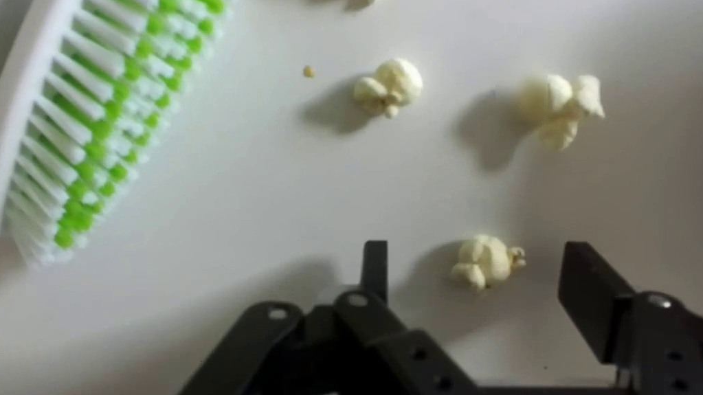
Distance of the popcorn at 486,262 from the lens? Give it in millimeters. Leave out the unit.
169
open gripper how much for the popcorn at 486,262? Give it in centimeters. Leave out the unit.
1.9
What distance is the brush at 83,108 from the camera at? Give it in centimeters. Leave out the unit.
12.8
